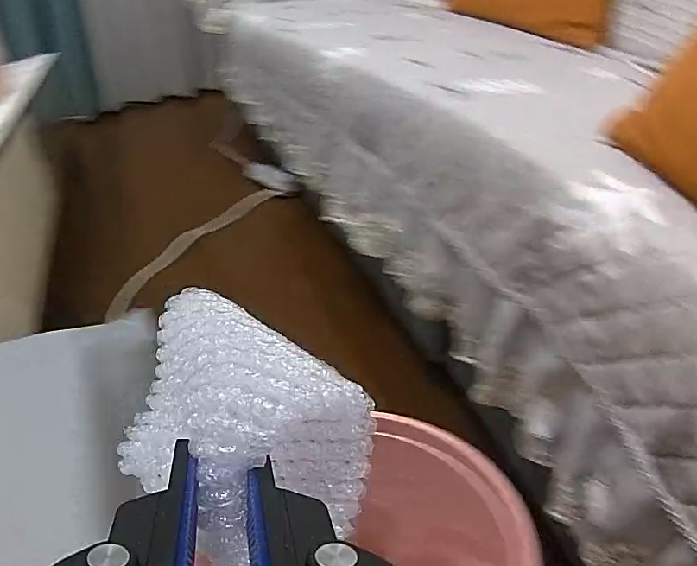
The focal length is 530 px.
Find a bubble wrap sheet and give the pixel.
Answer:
(254,401)

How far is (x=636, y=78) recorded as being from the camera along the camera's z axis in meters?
0.774

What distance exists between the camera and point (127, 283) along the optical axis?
982mm

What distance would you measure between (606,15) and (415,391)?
877 millimetres

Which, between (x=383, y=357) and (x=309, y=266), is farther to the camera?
(x=309, y=266)

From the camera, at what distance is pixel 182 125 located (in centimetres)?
177.1

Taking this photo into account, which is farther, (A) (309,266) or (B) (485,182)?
(A) (309,266)

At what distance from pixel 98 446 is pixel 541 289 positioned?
0.393m

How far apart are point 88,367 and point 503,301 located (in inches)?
15.50

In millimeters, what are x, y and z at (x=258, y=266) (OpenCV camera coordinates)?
(-175, -33, 1029)

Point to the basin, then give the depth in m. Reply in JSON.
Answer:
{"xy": [443, 497], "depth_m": 0.384}

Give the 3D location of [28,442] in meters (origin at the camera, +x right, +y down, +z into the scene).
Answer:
(-0.219, 0.111, 0.306)

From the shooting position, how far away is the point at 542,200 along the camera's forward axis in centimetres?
44.7

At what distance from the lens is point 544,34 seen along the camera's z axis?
101.3 cm

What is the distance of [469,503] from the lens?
361 millimetres

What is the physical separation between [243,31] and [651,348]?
1.247 m

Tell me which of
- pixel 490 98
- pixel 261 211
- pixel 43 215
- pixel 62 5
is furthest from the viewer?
pixel 62 5

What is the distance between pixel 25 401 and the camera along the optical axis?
0.337 metres

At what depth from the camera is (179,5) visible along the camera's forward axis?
6.081 ft
